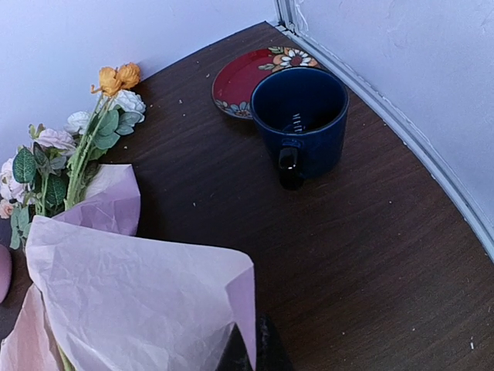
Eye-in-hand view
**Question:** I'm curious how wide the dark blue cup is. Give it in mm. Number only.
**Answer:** 80

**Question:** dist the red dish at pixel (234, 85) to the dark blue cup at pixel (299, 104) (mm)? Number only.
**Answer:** 135

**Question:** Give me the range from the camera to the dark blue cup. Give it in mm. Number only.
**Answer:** 267

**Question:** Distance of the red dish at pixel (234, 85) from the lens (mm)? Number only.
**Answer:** 362

